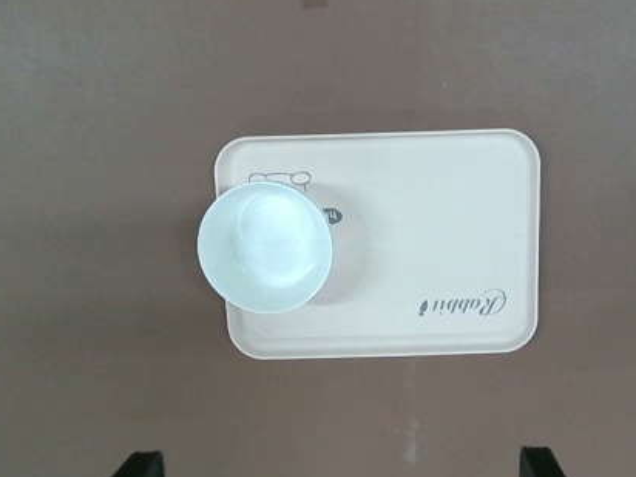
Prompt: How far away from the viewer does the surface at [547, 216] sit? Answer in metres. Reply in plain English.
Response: 0.557 m, roughly.

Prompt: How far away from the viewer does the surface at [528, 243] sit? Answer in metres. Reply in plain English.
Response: 0.562 m, roughly.

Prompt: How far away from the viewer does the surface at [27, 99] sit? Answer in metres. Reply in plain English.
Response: 0.592 m, roughly.

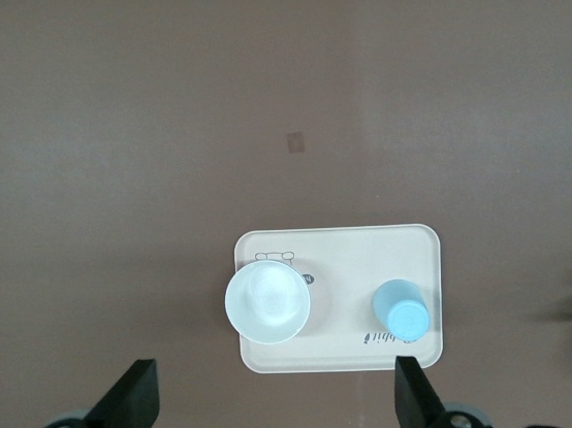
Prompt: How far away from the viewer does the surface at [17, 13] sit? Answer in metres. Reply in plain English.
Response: 0.629 m, roughly.

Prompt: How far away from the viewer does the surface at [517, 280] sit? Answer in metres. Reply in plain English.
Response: 0.581 m, roughly.

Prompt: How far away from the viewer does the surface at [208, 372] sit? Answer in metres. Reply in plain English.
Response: 0.632 m, roughly.

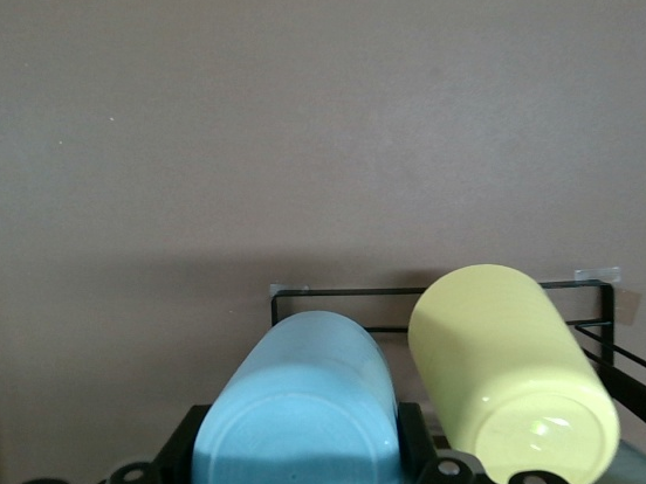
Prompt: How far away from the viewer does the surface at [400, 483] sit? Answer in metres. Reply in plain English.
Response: 0.123 m, roughly.

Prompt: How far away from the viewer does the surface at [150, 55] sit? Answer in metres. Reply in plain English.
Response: 0.309 m, roughly.

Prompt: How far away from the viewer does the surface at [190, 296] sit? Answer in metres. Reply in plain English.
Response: 0.323 m, roughly.

